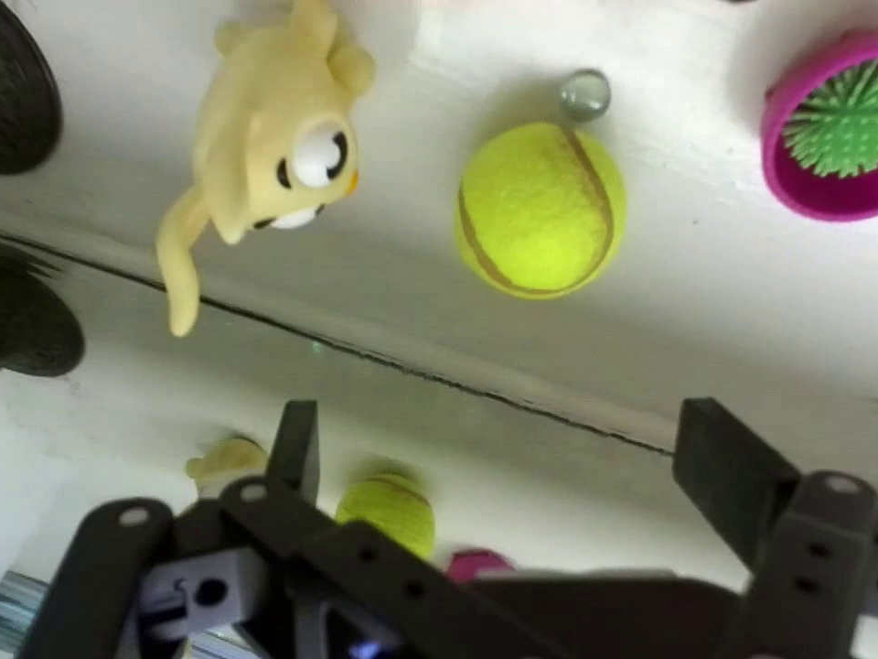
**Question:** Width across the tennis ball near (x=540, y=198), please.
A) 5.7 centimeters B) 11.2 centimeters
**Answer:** A)

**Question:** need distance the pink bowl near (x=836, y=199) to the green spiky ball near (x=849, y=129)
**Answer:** 2.8 centimeters

